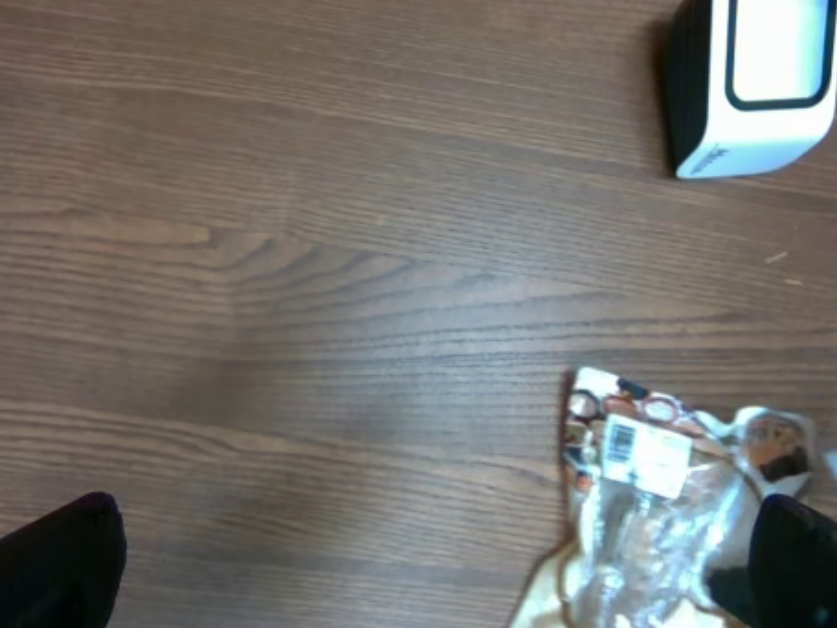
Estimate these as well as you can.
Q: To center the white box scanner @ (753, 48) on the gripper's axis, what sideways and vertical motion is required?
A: Right by 19.8 cm; up by 6.1 cm.
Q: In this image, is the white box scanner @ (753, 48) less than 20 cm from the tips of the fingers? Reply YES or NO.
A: NO.
